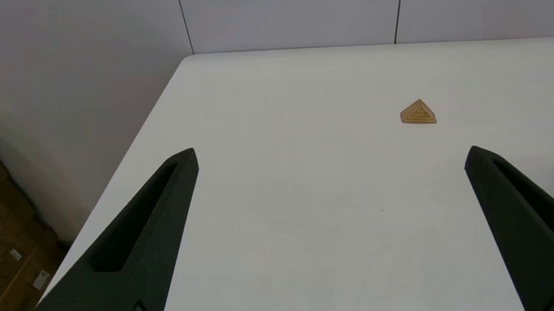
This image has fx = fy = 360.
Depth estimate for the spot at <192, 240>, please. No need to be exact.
364 mm

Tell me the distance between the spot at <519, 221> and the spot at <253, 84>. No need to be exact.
550 mm

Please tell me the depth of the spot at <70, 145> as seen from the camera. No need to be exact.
923 mm

